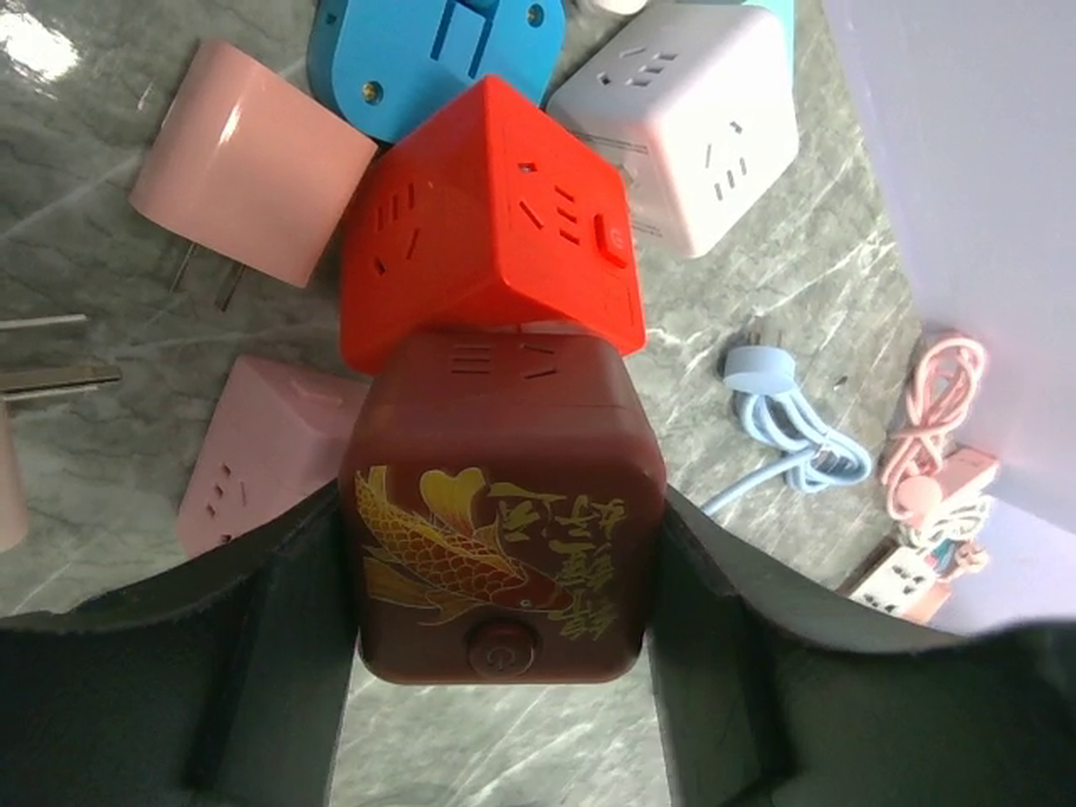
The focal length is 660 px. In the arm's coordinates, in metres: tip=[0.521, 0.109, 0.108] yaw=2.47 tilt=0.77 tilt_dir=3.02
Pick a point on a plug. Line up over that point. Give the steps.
Plug: at (681, 101)
Going straight down, the gripper lands at: (365, 376)
Gap right in the picture ≈ 0.090 m
Gap up in the picture ≈ 0.074 m
Picture right, in the arm's axes = (cos(yaw), sin(yaw)) = (cos(2.47), sin(2.47)) = (-0.783, 0.622)
Picture up, in the arm's axes = (-sin(yaw), cos(yaw)) = (-0.622, -0.783)
Move = gap right × picture right + gap up × picture up = 0.090 × (-0.783, 0.622) + 0.074 × (-0.622, -0.783) = (-0.116, -0.002) m
New position = tip + move = (0.521, 0.109) + (-0.116, -0.002) = (0.405, 0.107) m
Distance to move = √((-0.116)² + (-0.002)²) = 0.116 m
Lined up before the move (within 0.02 m)? 0.116 ≥ 0.02, so no
